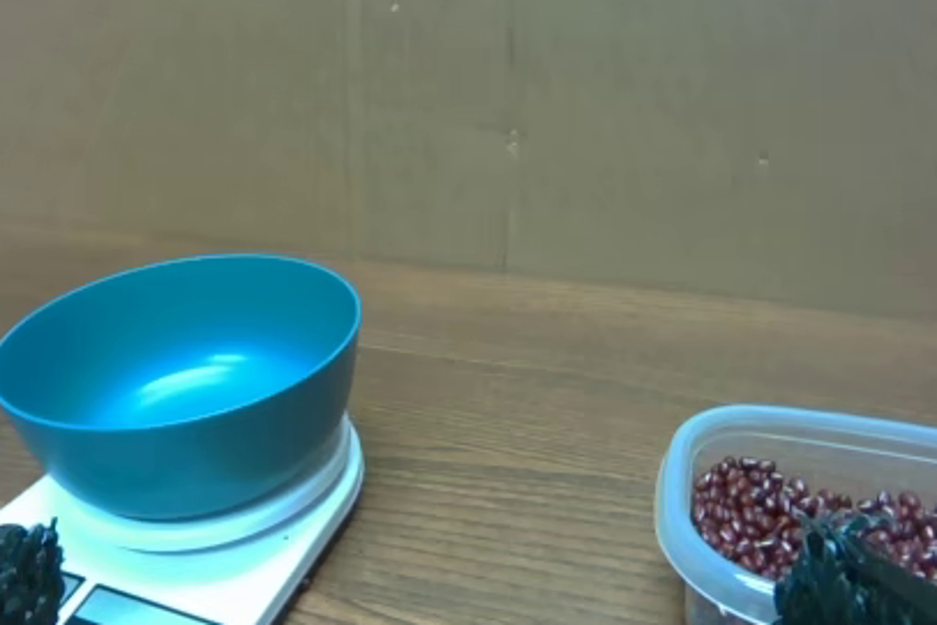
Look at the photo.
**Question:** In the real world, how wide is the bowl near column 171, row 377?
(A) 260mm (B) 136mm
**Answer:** B

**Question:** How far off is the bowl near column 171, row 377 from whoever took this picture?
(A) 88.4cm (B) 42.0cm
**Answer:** B

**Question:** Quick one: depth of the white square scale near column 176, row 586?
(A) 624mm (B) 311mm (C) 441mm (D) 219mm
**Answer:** B

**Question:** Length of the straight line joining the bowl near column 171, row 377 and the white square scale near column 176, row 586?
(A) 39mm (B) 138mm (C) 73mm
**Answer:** B

